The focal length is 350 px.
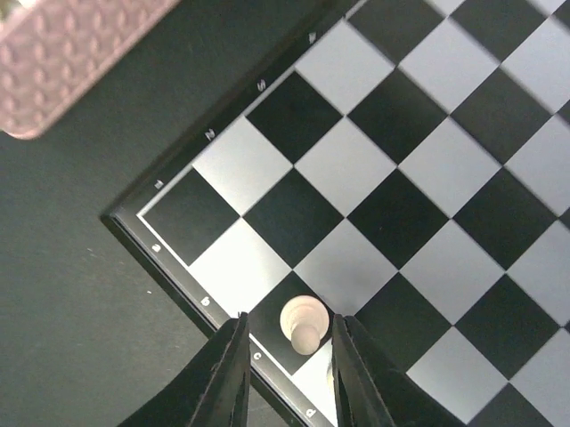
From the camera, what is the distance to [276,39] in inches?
6.76

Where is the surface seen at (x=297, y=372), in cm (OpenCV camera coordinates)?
(0.7, 6.6, 14.5)

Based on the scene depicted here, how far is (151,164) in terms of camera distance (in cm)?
15.5

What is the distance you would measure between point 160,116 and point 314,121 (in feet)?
0.25

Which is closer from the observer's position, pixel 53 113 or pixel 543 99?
pixel 543 99

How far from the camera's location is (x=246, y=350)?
3.59 inches

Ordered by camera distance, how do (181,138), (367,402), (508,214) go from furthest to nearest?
1. (181,138)
2. (508,214)
3. (367,402)

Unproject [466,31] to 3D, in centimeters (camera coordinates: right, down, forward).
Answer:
(8.2, -8.1, 15.3)

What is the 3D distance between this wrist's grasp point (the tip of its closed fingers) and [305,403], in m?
0.07

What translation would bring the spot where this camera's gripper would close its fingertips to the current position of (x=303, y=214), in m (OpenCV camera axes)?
(0.007, -0.033, 0.054)

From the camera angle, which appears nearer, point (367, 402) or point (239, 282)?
point (367, 402)

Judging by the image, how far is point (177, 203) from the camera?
15.3cm

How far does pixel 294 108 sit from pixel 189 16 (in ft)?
0.26

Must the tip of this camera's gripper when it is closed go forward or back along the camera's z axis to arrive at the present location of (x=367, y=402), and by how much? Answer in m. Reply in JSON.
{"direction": "back", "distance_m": 0.037}

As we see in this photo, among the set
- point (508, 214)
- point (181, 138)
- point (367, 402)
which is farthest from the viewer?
point (181, 138)

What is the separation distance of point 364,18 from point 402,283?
119 mm

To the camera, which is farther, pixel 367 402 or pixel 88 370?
pixel 88 370

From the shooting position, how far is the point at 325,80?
15.4 centimetres

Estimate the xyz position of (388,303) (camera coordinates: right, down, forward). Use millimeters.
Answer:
(45, 37, 146)

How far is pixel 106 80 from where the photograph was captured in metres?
0.17

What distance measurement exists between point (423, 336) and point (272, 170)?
9.4cm

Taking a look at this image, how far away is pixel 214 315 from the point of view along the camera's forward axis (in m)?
0.15

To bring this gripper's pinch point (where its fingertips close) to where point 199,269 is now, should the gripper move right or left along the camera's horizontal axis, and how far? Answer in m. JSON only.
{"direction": "left", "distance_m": 0.038}

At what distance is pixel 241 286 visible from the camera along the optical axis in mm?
149

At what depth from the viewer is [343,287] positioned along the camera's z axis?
5.78 inches

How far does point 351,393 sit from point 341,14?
0.15 meters

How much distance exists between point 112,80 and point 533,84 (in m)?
0.20
